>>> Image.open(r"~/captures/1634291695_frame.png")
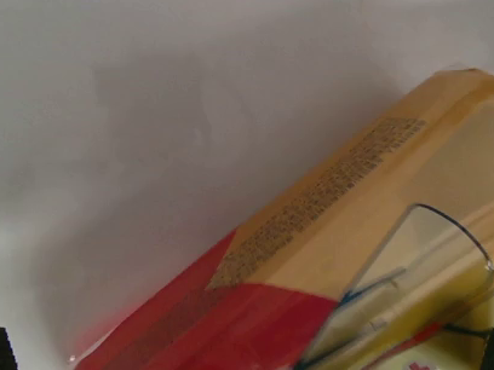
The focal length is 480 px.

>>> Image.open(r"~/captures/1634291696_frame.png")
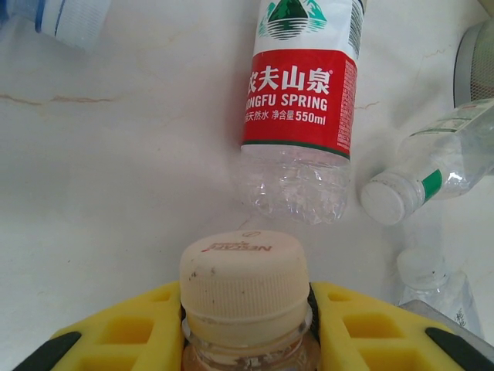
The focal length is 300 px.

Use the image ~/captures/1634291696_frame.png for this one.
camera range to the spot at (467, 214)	39.8 cm
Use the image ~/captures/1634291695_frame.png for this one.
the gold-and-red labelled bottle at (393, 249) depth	8.9 cm
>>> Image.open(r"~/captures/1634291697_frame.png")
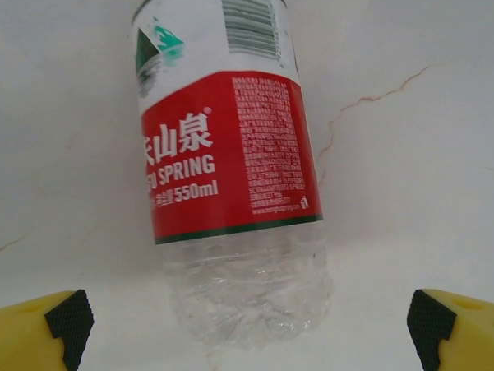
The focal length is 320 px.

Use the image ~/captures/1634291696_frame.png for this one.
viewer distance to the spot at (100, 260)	14.4 cm
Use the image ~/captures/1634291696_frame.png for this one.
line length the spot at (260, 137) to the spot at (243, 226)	6.2 cm
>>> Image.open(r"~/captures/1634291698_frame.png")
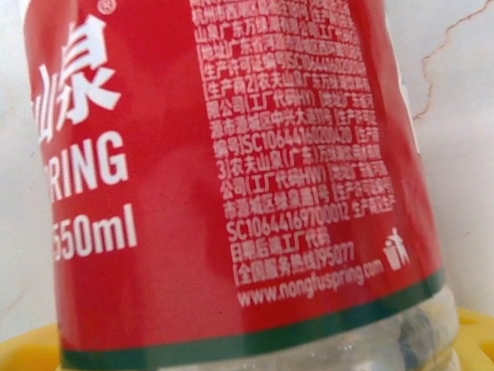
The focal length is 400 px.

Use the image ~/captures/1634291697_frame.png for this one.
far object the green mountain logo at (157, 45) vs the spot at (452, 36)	the spot at (452, 36)
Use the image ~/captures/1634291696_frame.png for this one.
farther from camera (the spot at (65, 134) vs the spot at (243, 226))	the spot at (243, 226)
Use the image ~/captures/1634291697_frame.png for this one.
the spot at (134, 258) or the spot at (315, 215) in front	the spot at (315, 215)
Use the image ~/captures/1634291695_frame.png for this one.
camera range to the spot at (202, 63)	13.3 cm
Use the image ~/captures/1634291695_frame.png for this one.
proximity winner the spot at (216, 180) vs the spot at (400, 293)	the spot at (400, 293)
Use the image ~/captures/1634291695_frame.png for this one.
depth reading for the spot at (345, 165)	10.9 cm
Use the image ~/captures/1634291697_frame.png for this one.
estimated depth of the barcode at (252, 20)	11.6 cm
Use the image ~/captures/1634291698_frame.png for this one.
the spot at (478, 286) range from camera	8.9 cm
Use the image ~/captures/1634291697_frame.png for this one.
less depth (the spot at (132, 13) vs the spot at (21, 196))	the spot at (21, 196)
